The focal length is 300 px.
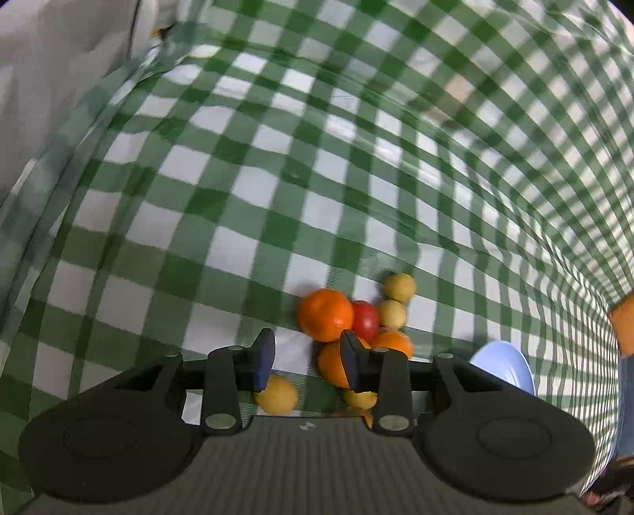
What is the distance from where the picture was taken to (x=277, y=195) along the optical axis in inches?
12.85

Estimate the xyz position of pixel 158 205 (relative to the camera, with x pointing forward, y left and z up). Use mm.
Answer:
(279, 161, 60)

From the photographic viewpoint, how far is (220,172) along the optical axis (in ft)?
1.02

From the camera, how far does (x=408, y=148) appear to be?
424 mm

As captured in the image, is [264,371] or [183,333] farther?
[183,333]

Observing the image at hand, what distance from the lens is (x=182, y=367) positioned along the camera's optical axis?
8.6 cm

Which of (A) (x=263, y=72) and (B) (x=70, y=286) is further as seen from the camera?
(A) (x=263, y=72)

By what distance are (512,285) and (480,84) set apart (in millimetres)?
355

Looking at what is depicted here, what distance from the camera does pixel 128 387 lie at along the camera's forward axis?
68 millimetres

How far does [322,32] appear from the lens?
351 mm

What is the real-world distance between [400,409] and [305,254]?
26.1cm

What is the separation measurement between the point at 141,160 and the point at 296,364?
0.29 m

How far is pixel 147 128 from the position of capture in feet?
0.97

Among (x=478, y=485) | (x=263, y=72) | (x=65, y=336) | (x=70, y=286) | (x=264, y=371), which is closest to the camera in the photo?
(x=478, y=485)

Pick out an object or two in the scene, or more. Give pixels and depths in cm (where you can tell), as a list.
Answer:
- blue plate [503,367]
- green-and-white checked cloth [246,206]: 31.0 cm
- red tomato [367,319]

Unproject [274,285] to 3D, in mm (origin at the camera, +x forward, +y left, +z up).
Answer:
(298, 37, -24)

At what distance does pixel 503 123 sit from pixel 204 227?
1.739 ft

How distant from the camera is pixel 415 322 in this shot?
338mm
